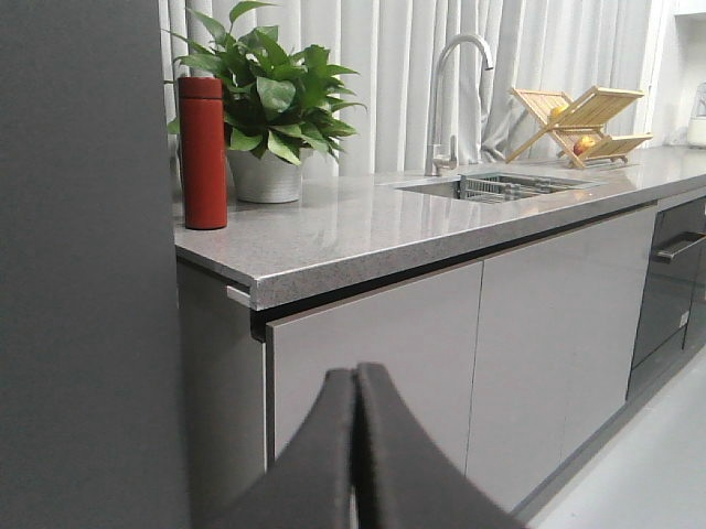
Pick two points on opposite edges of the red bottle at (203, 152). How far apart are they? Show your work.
True size: about 6.9 cm
Opposite edges: (181, 153), (224, 152)
Size in pixels = sqrt((224 - 181)^2 + (153 - 152)^2) = 43 px
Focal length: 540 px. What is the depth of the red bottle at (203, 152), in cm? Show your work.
Depth = focal length * true size / size in pixels = 540 * 6.9 / 43 = 86.7 cm
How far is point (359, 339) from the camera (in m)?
0.825
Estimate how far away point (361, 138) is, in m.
1.657
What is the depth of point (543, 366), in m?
1.325
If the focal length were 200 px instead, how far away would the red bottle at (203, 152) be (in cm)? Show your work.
Depth = focal length * true size / size in pixels = 200 * 6.9 / 43 = 32.1 cm
